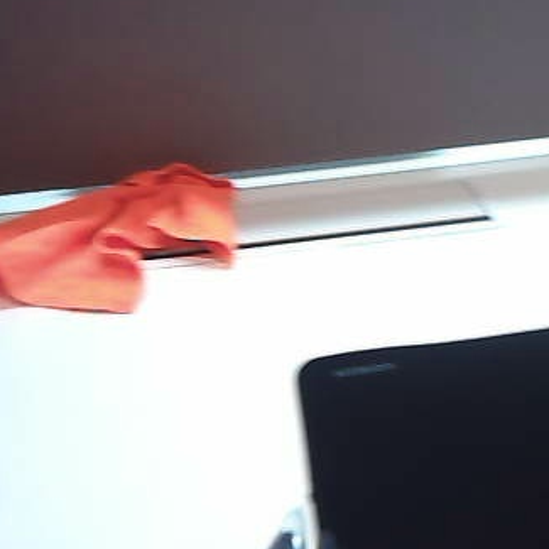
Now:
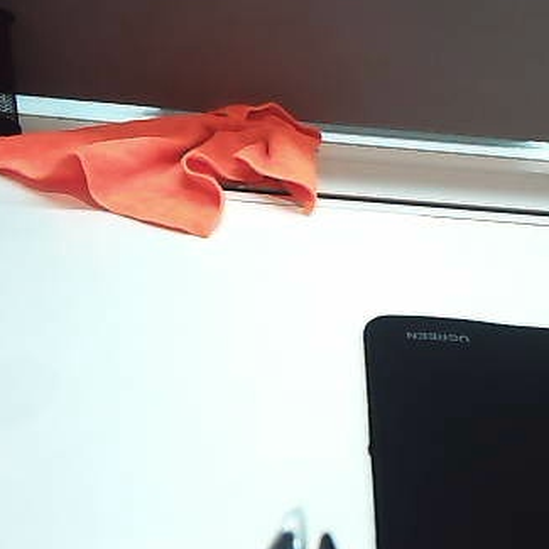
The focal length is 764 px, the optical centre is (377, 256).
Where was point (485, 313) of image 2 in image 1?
[409, 335]
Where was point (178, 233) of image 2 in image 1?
[103, 314]
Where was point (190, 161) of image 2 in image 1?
[103, 239]
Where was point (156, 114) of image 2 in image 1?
[66, 195]
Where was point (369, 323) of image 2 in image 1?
[300, 369]
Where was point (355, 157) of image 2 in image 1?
[271, 199]
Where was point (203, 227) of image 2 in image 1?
[126, 303]
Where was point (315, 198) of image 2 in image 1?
[233, 251]
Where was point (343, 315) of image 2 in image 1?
[273, 365]
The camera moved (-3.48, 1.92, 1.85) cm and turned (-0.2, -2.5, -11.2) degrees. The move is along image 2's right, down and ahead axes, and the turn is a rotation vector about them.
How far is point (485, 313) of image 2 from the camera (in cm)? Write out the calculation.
In image 1: (409, 335)
Lens distortion: small
Corrected for the turn = (409, 335) rotated by (0.2, 2.5, 11.2) degrees = (426, 340)
Parallax in x = 426 − 485 = -59 px
Pixels from centre = 426 − 377 = 49 px
Depth = (focal length × move right − pixels from centre × move ahead) ÷ parallax = (764 × (-3.48) − 49 × 1.85) ÷ (-59) = (-2658.72 − 90.65) ÷ (-59) = -2749.37 ÷ (-59) = 46.6 cm
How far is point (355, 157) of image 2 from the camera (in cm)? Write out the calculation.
In image 1: (271, 199)
Lens distortion: small
Corrected for the turn = (271, 199) rotated by (0.2, 2.5, 11.2) degrees = (318, 180)
Parallax in x = 318 − 355 = -37 px
Pixels from centre = 318 − 377 = -59 px
Depth = (focal length × move right − pixels from centre × move ahead) ÷ parallax = (764 × (-3.48) − (-59) × 1.85) ÷ (-37) = (-2658.72 − (-109.15)) ÷ (-37) = -2549.57 ÷ (-37) = 68.9 cm
